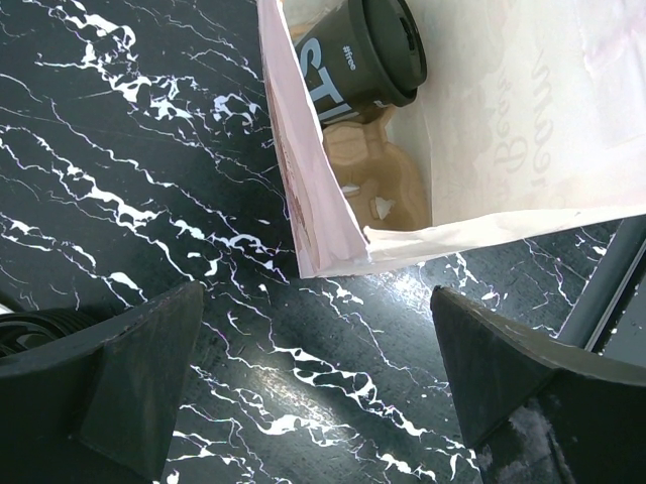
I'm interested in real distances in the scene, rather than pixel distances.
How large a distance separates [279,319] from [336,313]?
52 millimetres

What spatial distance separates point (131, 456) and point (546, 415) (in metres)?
0.093

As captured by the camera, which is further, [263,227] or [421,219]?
[263,227]

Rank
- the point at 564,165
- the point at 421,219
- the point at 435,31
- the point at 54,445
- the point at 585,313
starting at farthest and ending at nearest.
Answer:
the point at 585,313 > the point at 421,219 > the point at 435,31 > the point at 564,165 > the point at 54,445

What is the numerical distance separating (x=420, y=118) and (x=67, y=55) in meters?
0.326

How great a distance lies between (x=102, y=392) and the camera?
0.081 meters

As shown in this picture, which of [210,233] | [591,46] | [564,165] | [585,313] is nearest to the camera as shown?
[591,46]

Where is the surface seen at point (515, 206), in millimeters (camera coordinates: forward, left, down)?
(213, -104, -22)

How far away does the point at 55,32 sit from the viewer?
35.9 centimetres

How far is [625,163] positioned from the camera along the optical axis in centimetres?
14.5

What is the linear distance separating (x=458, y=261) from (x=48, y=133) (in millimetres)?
393

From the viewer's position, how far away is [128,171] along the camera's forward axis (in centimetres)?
35.3

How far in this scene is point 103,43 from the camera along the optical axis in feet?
1.187

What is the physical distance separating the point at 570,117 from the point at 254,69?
289 millimetres

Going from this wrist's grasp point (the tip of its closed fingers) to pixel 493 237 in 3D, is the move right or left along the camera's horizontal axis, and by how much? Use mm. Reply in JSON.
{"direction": "right", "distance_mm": 47}

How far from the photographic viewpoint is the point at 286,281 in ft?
1.168

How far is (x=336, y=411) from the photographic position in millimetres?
349

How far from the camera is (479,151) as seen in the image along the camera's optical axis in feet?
0.809

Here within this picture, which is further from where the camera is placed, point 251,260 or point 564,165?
point 251,260

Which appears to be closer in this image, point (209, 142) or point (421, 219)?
point (421, 219)

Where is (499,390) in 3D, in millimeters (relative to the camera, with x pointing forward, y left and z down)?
(95, -43, 35)

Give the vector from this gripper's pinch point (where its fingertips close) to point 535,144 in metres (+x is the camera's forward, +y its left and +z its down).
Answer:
(0.044, -0.107, -0.069)

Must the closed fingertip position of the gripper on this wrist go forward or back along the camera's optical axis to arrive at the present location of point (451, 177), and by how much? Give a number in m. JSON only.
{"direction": "forward", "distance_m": 0.139}

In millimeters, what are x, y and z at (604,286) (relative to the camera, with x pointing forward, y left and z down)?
(381, -274, 40)

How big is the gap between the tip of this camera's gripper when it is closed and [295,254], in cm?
21.1

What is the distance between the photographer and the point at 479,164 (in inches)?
9.74

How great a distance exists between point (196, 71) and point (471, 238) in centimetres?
34.9
